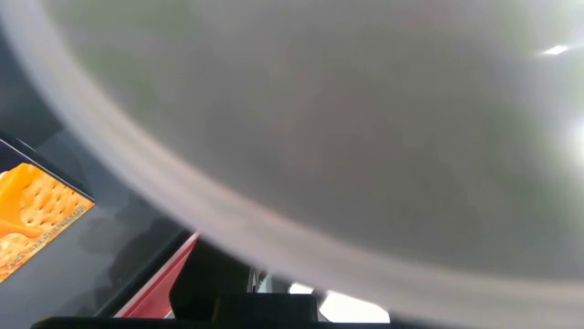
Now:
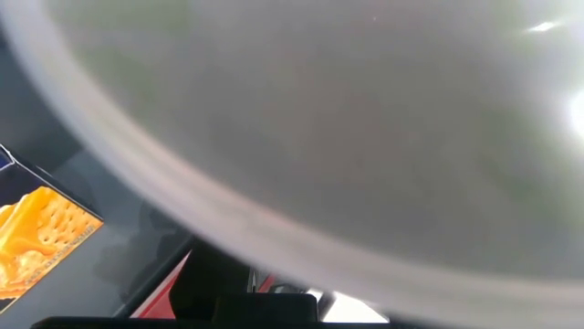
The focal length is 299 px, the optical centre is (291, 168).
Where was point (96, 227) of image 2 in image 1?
[86, 207]
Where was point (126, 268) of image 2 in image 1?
[118, 253]
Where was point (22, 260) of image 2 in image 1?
[3, 243]
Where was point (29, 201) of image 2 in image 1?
[9, 179]
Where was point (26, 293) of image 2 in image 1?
[9, 278]
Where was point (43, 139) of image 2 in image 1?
[27, 110]
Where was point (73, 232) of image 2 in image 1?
[61, 213]
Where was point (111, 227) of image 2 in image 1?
[103, 207]
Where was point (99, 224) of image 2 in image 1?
[90, 205]
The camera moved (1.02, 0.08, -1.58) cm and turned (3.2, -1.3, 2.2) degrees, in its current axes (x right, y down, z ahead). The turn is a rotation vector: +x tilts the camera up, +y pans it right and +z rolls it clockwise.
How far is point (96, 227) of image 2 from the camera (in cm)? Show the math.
Match in image 1: (86, 207)
Lens distortion: small
With the camera's turn undone = (86, 207) rotated by (-3.2, 1.3, -2.2) degrees = (96, 231)
Parallax in y = 231 − 227 = 4 px, too small to triangulate
Depth ≈ 23.1 cm
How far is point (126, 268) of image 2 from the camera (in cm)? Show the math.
Match in image 1: (118, 253)
Lens distortion: small
With the camera's turn undone = (118, 253) rotated by (-3.2, 1.3, -2.2) degrees = (128, 277)
Parallax in y = 277 − 268 = 9 px, too small to triangulate
Depth ≈ 22.5 cm
